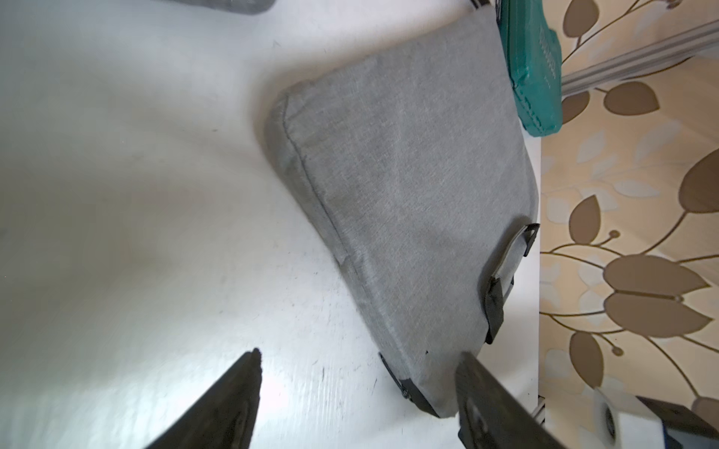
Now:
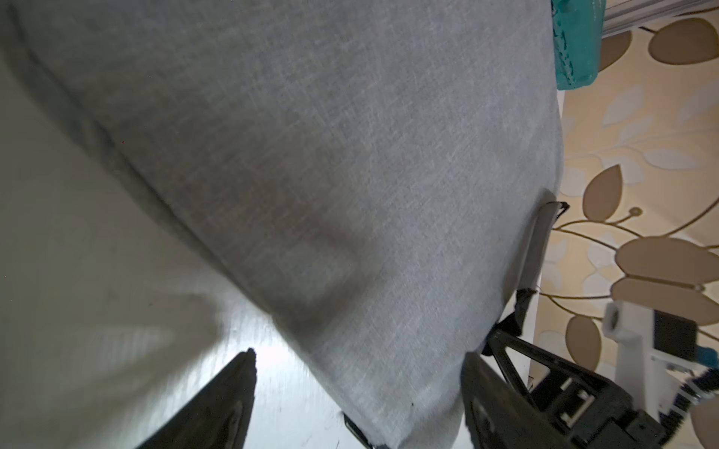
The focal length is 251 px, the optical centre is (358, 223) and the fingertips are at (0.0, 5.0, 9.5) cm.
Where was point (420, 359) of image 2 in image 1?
[430, 319]
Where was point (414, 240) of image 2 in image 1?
[421, 231]
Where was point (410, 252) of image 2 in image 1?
[419, 239]
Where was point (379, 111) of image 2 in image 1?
[400, 154]
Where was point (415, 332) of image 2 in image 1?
[425, 296]
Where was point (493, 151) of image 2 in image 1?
[470, 181]
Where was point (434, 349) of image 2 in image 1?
[440, 315]
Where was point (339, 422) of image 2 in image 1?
[376, 362]
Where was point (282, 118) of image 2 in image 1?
[356, 161]
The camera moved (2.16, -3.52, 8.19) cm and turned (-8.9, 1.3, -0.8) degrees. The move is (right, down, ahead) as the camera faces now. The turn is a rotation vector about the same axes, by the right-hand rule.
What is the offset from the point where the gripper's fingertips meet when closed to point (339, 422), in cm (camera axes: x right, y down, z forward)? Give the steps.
In image 1: (376, 362)
Lens distortion: small
Without the rotation = (376, 362) rotated by (8.9, -1.3, 0.8) degrees = (368, 315)
Shift in y = 315 − 422 = -107 px
Pixels from centre = 315 − 223 = 92 px
Depth = (focal length × move down − pixels from centre × move ahead) / shift = (251 × (-3.52) − 92 × 8.19) / (-107) = (-883.52 − 753.48) / (-107) = -1637 / (-107) = 15.3 cm
Right of the camera ≈ -1.2 cm
Down from the camera ≈ 11.4 cm
From the fingertips = (right, down, depth) − fingertips = (-1.2, 11.4, 15.3) − (0.0, 5.0, 9.5) = (-1.2, 6.4, 5.8) cm
Would closing now pinch that exact spot? no
